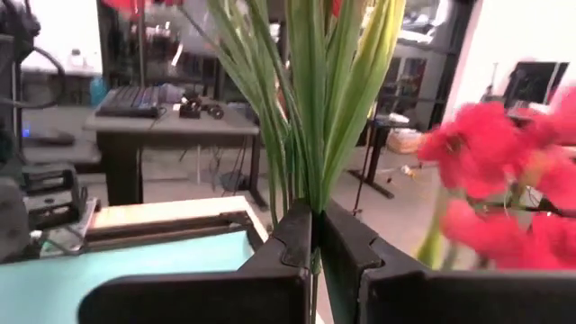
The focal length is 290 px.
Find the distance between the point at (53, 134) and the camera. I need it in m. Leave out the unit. 0.79
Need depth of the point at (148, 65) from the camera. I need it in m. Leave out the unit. 3.11
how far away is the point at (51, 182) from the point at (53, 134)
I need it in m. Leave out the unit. 0.73
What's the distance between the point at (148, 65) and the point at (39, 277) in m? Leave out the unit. 3.16
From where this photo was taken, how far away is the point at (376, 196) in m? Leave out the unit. 3.20
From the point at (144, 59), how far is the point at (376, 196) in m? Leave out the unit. 2.87
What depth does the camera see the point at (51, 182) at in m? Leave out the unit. 0.24
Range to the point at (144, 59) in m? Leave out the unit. 3.04
